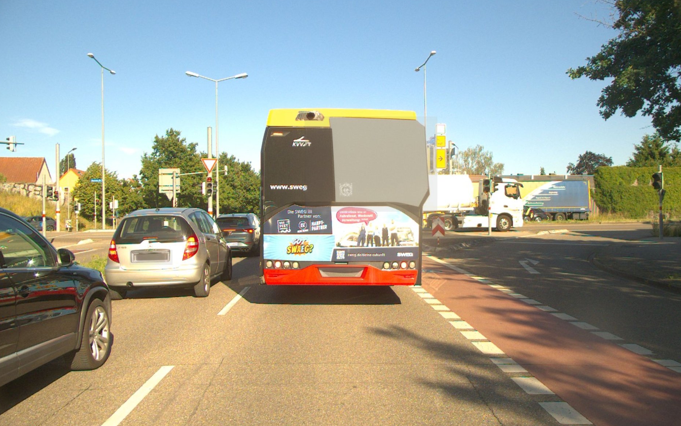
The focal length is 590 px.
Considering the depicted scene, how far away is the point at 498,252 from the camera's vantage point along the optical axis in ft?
71.4

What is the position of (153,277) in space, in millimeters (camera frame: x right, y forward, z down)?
(-3231, 10191, 1070)

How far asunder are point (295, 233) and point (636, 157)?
72.3m

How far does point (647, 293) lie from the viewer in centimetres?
1133

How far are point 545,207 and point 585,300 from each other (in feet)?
152

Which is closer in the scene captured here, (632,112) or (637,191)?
(632,112)

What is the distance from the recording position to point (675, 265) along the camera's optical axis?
49.2 feet

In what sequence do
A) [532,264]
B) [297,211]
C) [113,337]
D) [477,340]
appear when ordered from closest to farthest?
1. [113,337]
2. [477,340]
3. [297,211]
4. [532,264]

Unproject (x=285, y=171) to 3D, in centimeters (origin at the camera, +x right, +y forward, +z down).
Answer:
(-84, 903, -61)

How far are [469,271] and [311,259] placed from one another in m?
7.17

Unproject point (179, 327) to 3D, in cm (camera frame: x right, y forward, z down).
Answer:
(-217, 794, 147)

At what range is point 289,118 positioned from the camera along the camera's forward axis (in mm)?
9092

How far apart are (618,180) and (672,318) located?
207 ft

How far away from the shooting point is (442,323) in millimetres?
8289

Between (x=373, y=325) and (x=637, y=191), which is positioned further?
(x=637, y=191)

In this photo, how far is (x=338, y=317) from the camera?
8516 mm

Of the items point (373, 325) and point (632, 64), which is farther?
point (632, 64)

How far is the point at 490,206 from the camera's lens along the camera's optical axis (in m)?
36.9

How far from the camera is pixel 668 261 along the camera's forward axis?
16.1 metres

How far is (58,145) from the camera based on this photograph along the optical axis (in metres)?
44.1

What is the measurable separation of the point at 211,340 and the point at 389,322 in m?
2.59

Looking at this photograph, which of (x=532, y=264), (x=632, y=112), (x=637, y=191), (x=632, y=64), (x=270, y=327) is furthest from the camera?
(x=637, y=191)

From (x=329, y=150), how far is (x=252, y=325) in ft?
9.09
